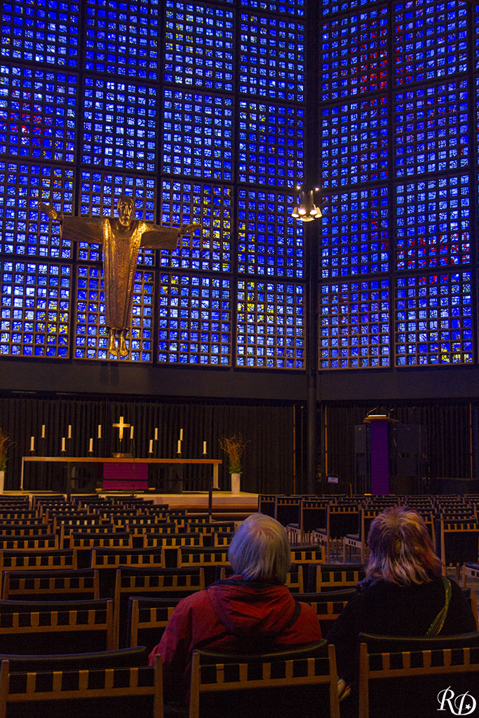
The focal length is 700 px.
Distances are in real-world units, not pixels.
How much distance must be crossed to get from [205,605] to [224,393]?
19.8 m

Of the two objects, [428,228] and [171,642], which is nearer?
[171,642]

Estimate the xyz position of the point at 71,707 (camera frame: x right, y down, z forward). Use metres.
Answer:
(-0.51, 1.06, 2.15)

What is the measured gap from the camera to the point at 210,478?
14.5 m

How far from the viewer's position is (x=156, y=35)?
23.2m

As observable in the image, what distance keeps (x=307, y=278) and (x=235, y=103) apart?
6344 mm

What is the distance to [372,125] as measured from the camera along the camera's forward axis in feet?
78.1

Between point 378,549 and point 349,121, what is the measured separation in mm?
22915

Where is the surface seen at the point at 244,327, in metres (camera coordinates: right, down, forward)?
(0.16, -1.05, 23.03)

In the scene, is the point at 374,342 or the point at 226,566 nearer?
the point at 226,566

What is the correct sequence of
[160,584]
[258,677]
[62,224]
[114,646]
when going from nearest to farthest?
1. [258,677]
2. [114,646]
3. [160,584]
4. [62,224]

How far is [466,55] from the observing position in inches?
898

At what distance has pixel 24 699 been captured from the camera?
212 cm

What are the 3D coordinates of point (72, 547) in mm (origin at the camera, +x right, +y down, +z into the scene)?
(-1392, 1577, 5859)

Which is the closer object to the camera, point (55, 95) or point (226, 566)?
point (226, 566)

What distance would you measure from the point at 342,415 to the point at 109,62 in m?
13.8

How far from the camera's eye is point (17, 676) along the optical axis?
2121mm

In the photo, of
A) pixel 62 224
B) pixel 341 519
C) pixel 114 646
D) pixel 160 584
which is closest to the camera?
pixel 114 646

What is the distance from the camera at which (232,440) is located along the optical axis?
2283 cm

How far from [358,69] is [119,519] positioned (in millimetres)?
20534

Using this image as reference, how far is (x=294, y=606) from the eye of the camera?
272 centimetres

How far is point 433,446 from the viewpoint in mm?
22984

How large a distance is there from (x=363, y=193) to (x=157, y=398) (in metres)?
9.74
